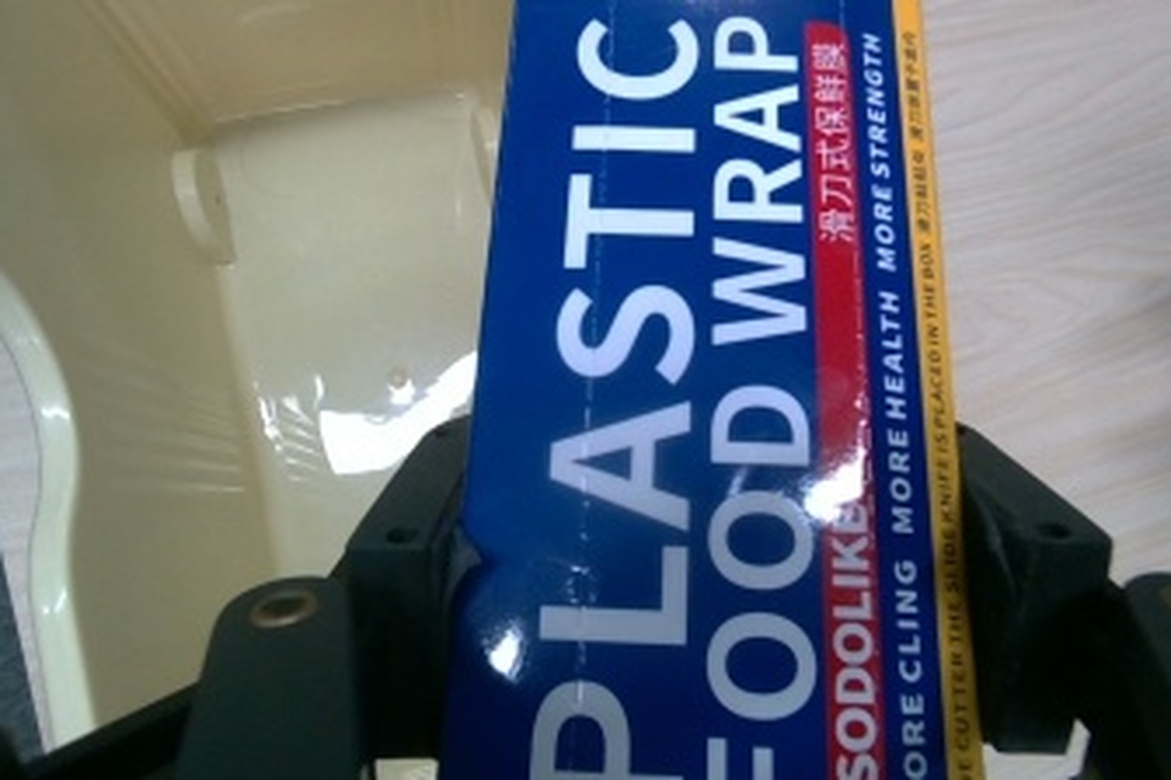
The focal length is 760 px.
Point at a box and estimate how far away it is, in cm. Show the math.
Pixel: (716, 673)
Endpoints: (475, 417), (953, 417)
Size in pixels = 953 - 475 = 478 px
True size: about 5.3 cm
Depth = focal length * true size / size in pixels = 760 * 5.3 / 478 = 8.4 cm
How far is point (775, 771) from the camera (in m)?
0.07
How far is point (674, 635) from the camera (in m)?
0.08
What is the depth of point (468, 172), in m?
0.37
